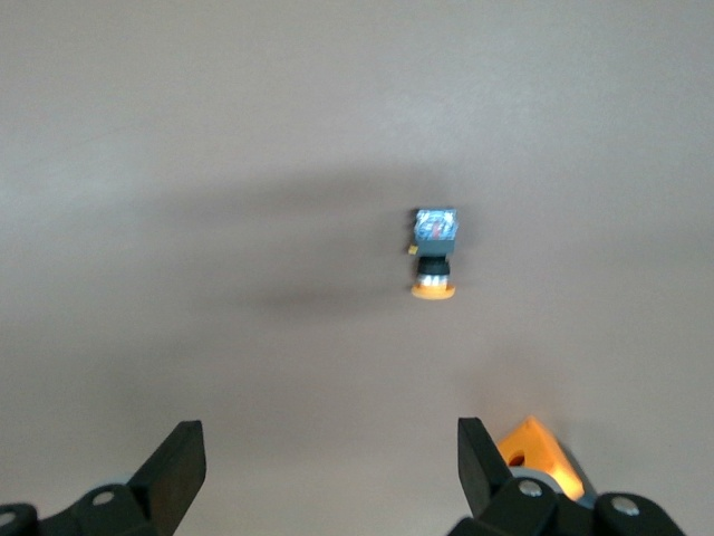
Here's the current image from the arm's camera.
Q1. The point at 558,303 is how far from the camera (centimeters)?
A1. around 40.5cm

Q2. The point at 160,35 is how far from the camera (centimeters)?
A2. around 36.7cm

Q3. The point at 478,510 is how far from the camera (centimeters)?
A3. around 12.2cm

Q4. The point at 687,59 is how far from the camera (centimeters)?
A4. around 34.7cm

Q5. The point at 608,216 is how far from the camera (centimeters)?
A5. around 38.2cm

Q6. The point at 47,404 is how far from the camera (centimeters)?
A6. around 46.9cm

